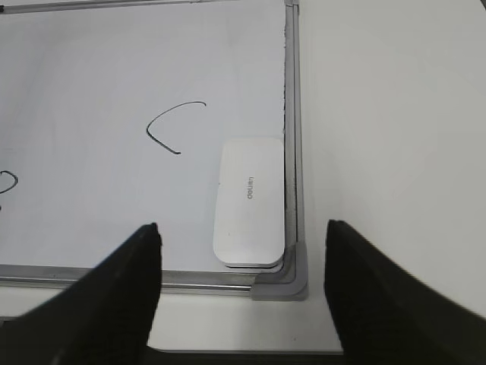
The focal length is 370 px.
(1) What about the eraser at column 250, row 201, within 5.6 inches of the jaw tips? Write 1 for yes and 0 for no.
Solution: 0
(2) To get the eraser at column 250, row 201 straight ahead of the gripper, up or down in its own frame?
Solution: down
